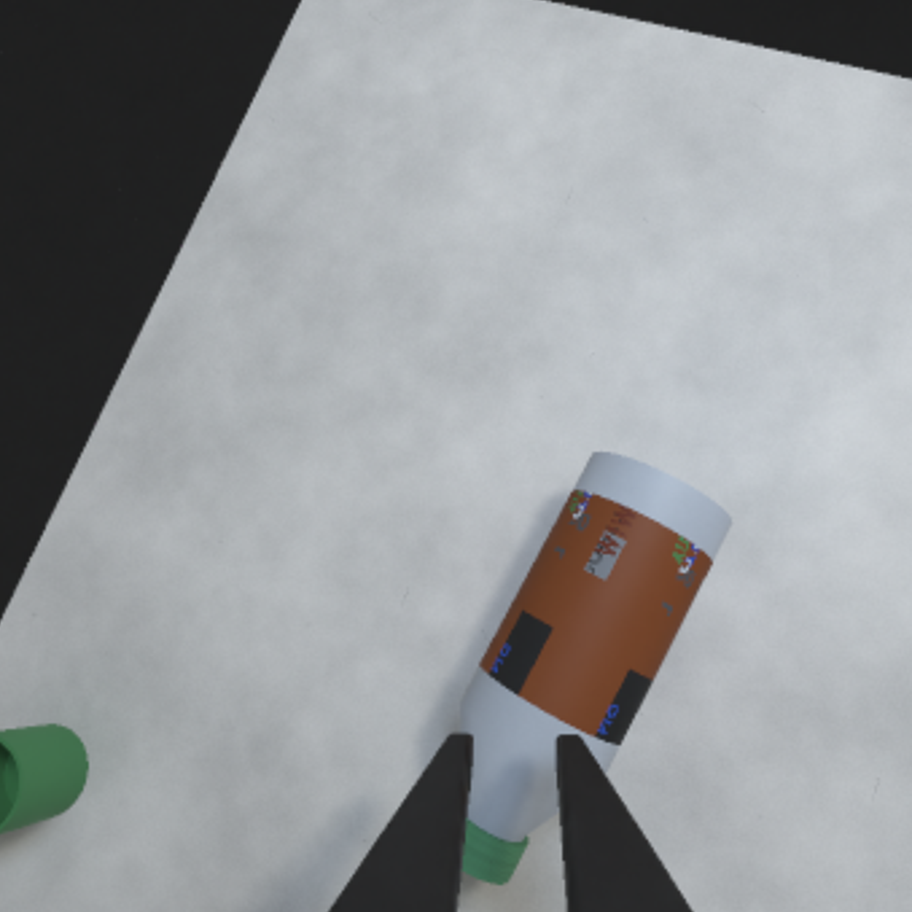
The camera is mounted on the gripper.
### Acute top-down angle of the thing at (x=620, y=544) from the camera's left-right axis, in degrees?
Roughly 60°

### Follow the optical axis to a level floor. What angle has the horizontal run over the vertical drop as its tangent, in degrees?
Roughly 20°

